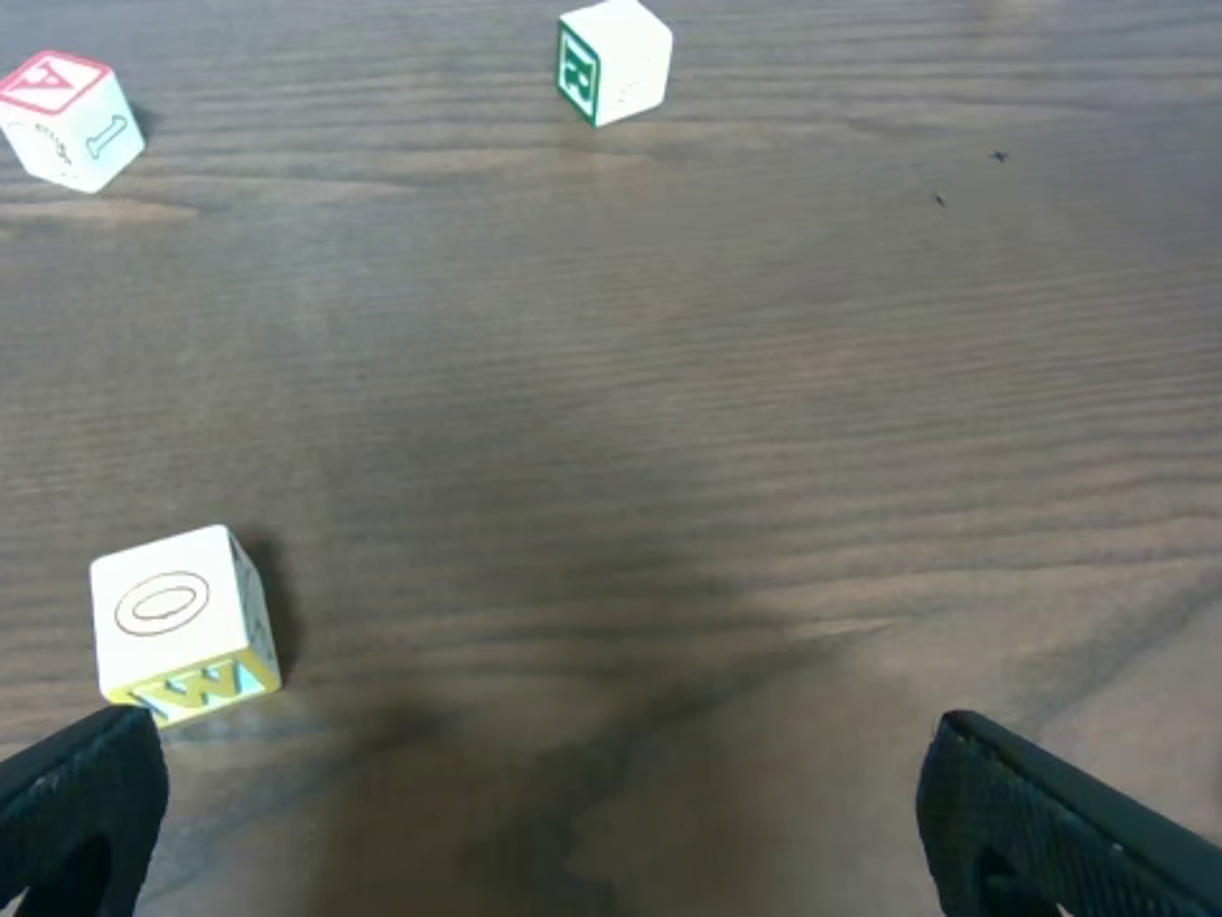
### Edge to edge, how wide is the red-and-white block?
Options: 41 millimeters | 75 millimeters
41 millimeters

